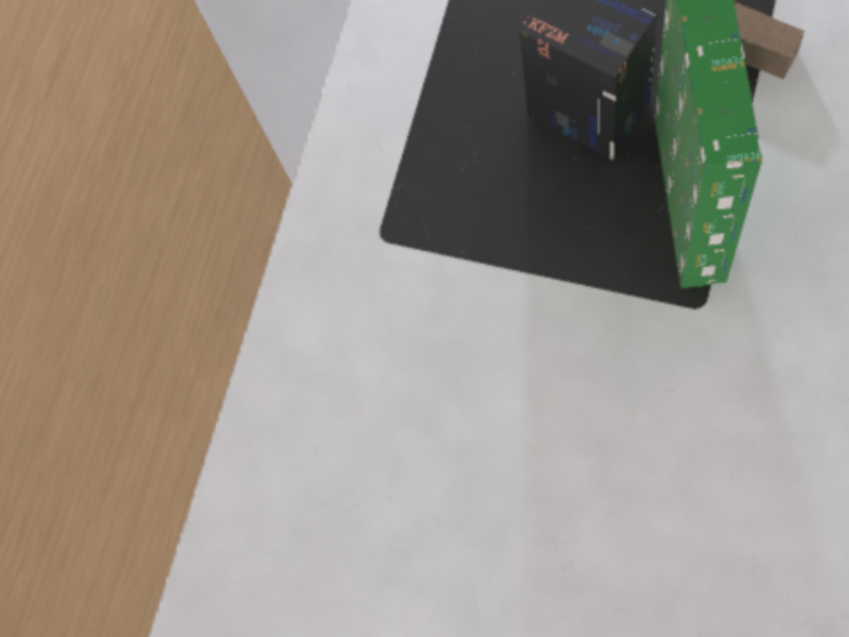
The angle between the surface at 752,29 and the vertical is 90°.
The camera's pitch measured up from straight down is 19°.
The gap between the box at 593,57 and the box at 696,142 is 10 millimetres.
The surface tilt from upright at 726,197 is 0°.
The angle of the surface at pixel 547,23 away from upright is 90°.
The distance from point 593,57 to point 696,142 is 136 millimetres.
